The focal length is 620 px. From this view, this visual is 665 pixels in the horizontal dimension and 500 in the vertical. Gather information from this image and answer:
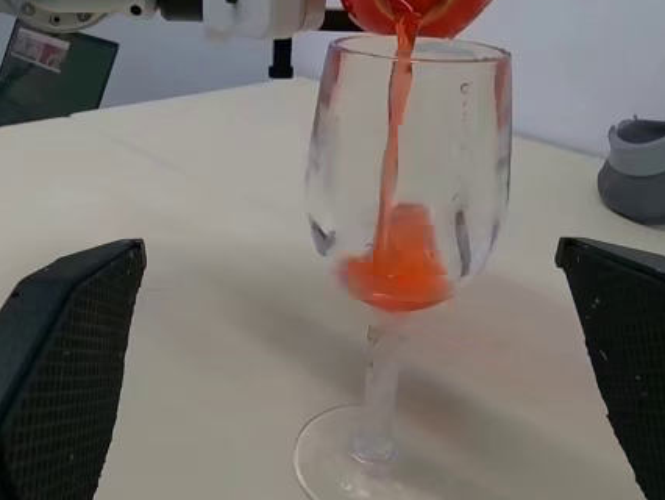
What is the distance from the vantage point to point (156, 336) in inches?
13.21

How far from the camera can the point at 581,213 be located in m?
0.53

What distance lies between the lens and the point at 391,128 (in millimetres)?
181

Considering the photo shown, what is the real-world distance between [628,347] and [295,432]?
0.22 metres

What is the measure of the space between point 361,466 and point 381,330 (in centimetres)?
7.3

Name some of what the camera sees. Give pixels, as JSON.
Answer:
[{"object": "clear colourless stemmed wine glass", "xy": [405, 278]}]

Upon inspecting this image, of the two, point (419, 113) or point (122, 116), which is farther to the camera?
point (122, 116)

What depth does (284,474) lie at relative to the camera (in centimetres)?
26.4

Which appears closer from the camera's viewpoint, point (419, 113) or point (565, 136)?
point (419, 113)

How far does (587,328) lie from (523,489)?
19.5 cm

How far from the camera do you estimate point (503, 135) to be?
0.19m

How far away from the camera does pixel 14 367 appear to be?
6.3 centimetres

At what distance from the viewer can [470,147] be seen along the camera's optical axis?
0.604ft

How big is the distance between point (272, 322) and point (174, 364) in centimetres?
6.4

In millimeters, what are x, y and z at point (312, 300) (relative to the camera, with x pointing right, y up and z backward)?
(-13, -31, -381)

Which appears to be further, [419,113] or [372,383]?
[372,383]

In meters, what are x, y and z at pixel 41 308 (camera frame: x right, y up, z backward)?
(-0.034, -0.007, -0.071)

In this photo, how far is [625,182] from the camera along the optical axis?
0.52 metres
